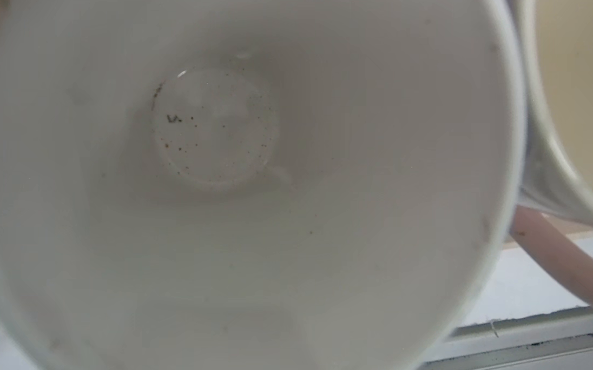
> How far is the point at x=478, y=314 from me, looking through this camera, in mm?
It's 207 millimeters away.
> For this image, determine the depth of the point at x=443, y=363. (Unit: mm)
Maybe 208 millimeters.
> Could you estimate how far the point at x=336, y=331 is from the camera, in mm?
It's 73 millimeters away.
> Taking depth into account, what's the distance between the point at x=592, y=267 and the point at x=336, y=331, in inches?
Roughly 3.6 inches in a straight line.
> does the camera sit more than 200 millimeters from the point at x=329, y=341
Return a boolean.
False
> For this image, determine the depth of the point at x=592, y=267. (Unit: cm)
Around 11.9 centimeters.
